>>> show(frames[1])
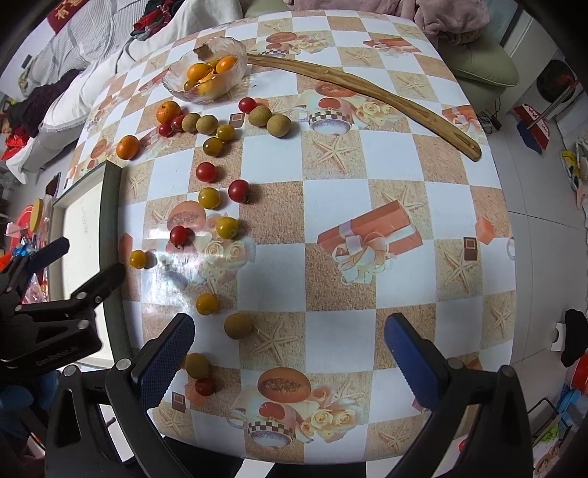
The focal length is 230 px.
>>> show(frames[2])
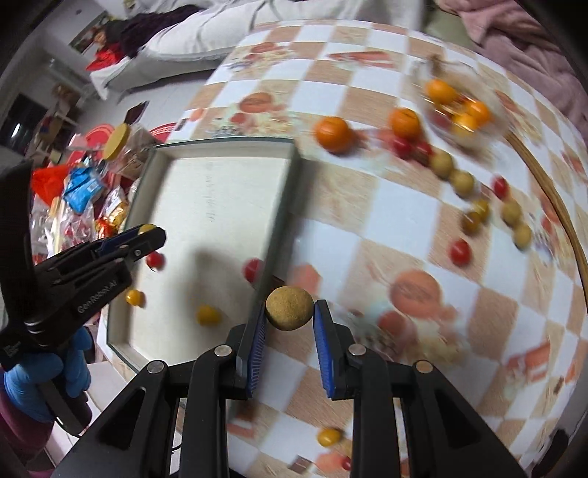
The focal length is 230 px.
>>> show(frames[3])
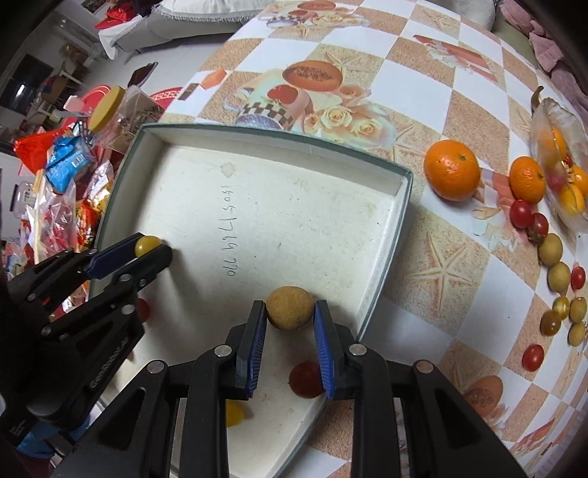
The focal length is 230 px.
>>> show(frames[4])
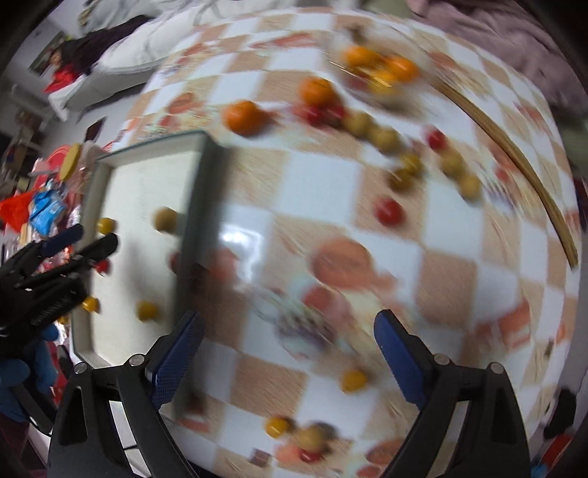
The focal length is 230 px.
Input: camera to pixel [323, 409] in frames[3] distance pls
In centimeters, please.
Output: 10.7 cm
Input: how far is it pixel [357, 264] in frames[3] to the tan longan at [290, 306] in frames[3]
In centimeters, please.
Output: 4.7 cm
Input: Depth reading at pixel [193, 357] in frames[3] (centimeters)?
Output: 14.7 cm
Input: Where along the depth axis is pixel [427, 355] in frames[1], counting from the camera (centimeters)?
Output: 6.7 cm
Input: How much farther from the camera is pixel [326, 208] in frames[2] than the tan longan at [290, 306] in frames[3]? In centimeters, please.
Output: 9.7 cm
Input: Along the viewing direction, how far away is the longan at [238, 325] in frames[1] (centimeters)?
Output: 19.2 cm
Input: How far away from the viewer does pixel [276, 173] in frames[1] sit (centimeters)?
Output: 22.4 cm
